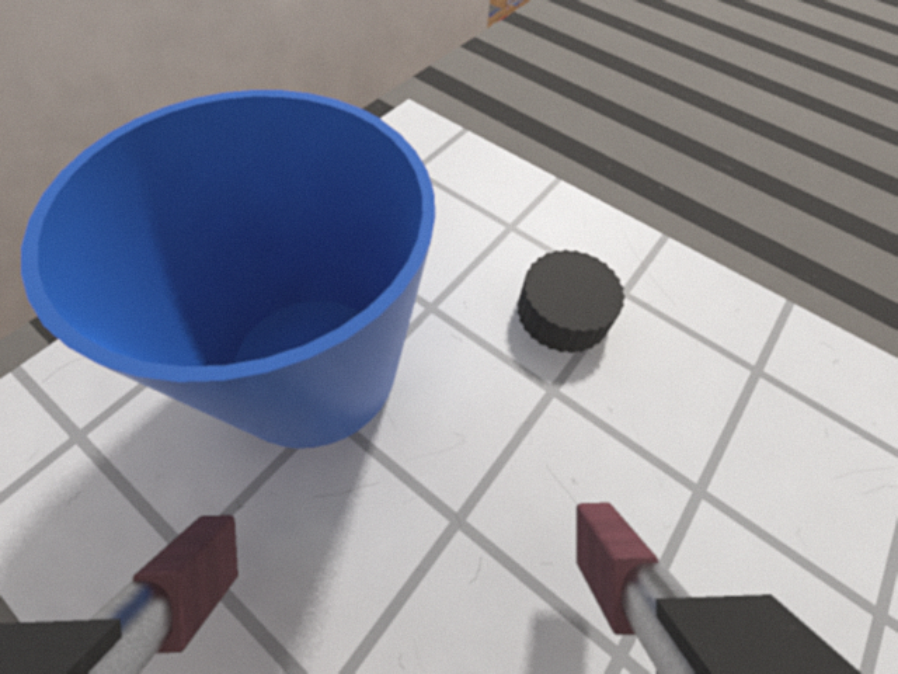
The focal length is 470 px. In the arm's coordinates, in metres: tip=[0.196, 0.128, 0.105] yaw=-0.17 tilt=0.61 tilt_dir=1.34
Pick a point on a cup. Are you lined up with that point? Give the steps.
Cup: pixel (240, 259)
Going straight down, the gripper lands at: (409, 549)
Offset right in the image ≈ -0.057 m
Offset up in the image ≈ 0.089 m
Image right, in the arm's axes = (cos(yaw), sin(yaw)) = (cos(-0.17), sin(-0.17)) = (0.986, -0.169)
Image up, in the arm's axes = (-sin(yaw), cos(yaw)) = (0.169, 0.986)
Move = offset right × image right + offset up × image up = -0.057 × (0.986, -0.169) + 0.089 × (0.169, 0.986) = (-0.041, 0.097) m
Goal = tip + move = (0.196, 0.128) + (-0.041, 0.097) = (0.155, 0.225) m
Distance to move = √((-0.041)² + 0.097²) = 0.105 m
Lined up (within 0.02 m)? 0.105 ≥ 0.02, so no
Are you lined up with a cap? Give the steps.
Cap: pixel (570, 301)
Going straight down, the gripper lands at: (409, 549)
Offset right in the image ≈ 0.061 m
Offset up in the image ≈ 0.082 m
Image right, in the arm's axes = (cos(yaw), sin(yaw)) = (cos(-0.17), sin(-0.17)) = (0.986, -0.169)
Image up, in the arm's axes = (-sin(yaw), cos(yaw)) = (0.169, 0.986)
Move = offset right × image right + offset up × image up = 0.061 × (0.986, -0.169) + 0.082 × (0.169, 0.986) = (0.074, 0.071) m
Goal = tip + move = (0.196, 0.128) + (0.074, 0.071) = (0.270, 0.199) m
Distance to move = √(0.074² + 0.071²) = 0.103 m
Lined up (within 0.02 m)? 0.103 ≥ 0.02, so no
